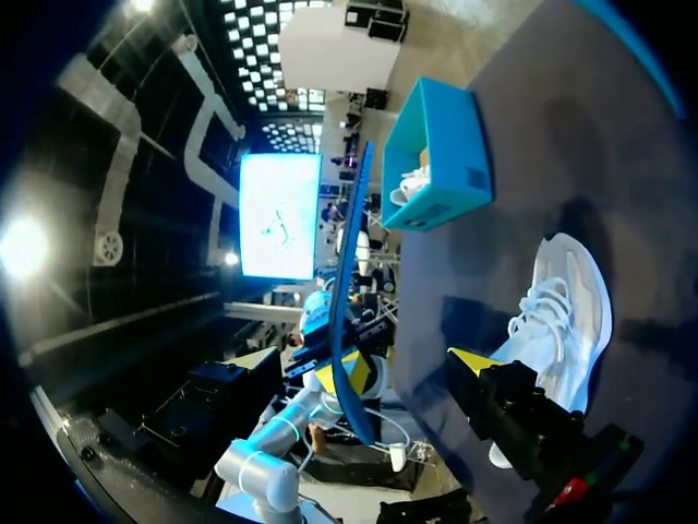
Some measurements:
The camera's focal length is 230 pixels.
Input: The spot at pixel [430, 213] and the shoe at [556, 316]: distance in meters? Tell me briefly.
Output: 0.39 m
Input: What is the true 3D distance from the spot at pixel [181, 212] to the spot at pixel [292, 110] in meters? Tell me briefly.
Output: Looks like 4.17 m.
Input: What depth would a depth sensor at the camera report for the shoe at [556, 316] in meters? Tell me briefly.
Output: 0.17 m from the camera.
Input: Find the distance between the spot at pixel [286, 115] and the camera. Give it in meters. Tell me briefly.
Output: I'd say 5.49 m.
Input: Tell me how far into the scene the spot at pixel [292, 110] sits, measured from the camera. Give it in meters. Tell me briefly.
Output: Approximately 5.32 m.
